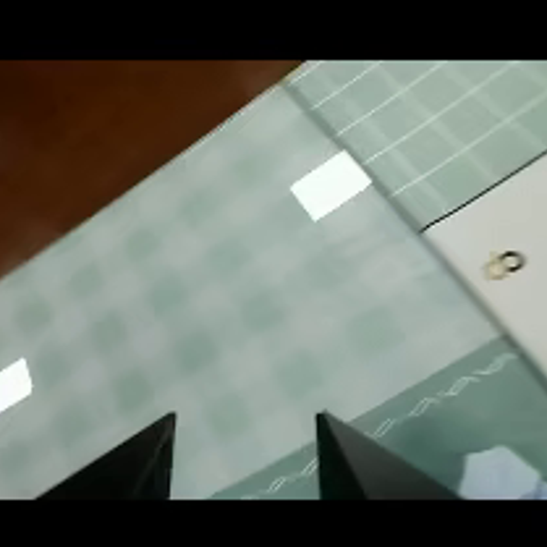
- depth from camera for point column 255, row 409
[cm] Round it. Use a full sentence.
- The image puts point column 255, row 409 at a depth of 52 centimetres.
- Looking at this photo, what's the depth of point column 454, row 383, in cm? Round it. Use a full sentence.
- In camera coordinates, point column 454, row 383 has a depth of 48 centimetres.
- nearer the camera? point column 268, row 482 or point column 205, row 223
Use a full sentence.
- Looking at point column 268, row 482 and point column 205, row 223, what sits nearer the lens is point column 268, row 482.
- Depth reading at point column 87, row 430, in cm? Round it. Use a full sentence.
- The distance from the camera to point column 87, row 430 is 56 centimetres.
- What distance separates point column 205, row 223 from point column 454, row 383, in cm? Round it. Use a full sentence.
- A straight line from point column 205, row 223 to point column 454, row 383 would be 29 centimetres long.
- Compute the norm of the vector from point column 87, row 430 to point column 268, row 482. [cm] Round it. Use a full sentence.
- Point column 87, row 430 and point column 268, row 482 sit about 19 centimetres from each other.
